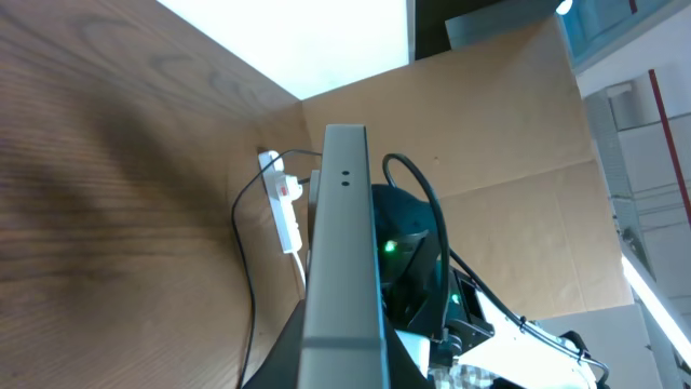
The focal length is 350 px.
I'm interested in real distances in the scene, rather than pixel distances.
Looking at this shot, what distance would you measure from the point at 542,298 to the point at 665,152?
108.57 inches

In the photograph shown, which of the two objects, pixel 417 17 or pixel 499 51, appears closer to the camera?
pixel 417 17

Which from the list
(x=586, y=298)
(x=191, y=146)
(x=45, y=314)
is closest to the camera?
(x=45, y=314)

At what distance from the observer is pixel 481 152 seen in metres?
1.02

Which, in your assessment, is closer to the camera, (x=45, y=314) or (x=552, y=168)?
(x=45, y=314)

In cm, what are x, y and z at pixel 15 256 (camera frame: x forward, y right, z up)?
(24.6, -23.5, -4.3)

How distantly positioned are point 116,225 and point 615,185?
12.000 ft

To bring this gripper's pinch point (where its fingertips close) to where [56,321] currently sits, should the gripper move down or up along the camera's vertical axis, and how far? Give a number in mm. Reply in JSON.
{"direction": "down", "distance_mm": 61}

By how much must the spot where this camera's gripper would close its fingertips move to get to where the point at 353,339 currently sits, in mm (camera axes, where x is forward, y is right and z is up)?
(-30, 2, 7)

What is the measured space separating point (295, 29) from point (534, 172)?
74.4 cm

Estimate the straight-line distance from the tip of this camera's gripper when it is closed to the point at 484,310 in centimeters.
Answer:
26.4

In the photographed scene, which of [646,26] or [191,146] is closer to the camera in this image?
[191,146]

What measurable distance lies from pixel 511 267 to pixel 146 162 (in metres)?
0.95

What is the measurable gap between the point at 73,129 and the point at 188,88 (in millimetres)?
229

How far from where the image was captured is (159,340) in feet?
1.14

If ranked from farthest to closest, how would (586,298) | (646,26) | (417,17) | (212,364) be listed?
1. (646,26)
2. (586,298)
3. (417,17)
4. (212,364)

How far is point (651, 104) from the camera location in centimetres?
284.9

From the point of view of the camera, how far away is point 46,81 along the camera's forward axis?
0.30 metres

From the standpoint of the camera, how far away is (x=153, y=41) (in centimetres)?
46.7

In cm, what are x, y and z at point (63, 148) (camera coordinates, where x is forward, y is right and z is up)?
(30.0, -24.7, 4.0)

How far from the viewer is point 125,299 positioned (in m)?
0.32

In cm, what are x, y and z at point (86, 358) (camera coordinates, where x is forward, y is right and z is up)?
(27.5, -20.7, -12.9)

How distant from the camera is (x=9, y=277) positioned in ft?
0.78

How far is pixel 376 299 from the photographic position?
7.3cm

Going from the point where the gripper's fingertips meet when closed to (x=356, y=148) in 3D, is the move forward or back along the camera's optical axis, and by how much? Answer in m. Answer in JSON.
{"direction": "forward", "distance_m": 0.022}

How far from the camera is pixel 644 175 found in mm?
2832

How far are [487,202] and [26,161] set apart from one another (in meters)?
0.99
